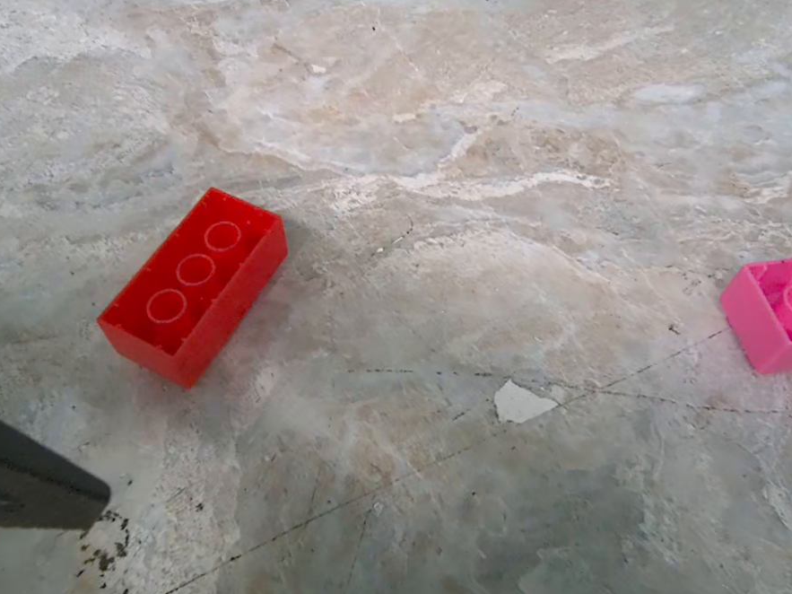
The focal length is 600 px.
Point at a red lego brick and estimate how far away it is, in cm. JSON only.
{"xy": [169, 324], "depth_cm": 19.5}
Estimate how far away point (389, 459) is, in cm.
19.0
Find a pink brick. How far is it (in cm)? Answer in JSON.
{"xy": [790, 305], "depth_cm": 20.5}
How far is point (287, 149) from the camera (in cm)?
25.7
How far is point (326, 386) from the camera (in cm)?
20.1
